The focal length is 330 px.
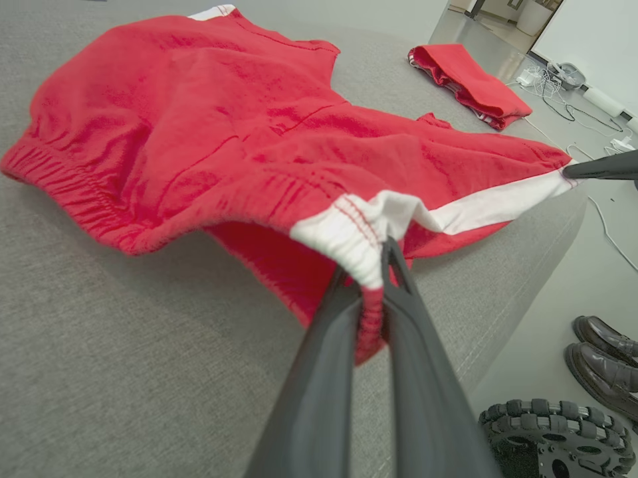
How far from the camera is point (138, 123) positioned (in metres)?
0.189

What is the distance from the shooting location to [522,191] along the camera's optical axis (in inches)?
9.41

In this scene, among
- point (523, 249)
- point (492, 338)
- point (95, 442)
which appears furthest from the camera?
point (523, 249)

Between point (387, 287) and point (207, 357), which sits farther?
point (207, 357)

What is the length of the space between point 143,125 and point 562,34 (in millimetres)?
4275

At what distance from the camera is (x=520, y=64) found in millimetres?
2817

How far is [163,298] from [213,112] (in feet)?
0.373

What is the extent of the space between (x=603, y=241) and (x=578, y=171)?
3.667 feet

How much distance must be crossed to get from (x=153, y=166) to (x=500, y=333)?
241 mm

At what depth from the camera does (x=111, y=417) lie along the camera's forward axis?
0.421 feet

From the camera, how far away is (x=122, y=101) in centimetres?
20.0

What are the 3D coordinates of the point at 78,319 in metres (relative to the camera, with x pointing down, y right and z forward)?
(0.032, -0.096, 0.141)

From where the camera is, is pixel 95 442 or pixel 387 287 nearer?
pixel 387 287

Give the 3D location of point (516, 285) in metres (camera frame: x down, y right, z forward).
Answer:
(0.039, 0.164, 0.251)

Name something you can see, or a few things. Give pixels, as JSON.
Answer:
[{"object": "black wheel", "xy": [553, 439]}]

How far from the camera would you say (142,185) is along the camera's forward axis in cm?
15.9

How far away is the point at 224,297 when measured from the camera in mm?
165

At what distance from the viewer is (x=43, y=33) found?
25.0 cm
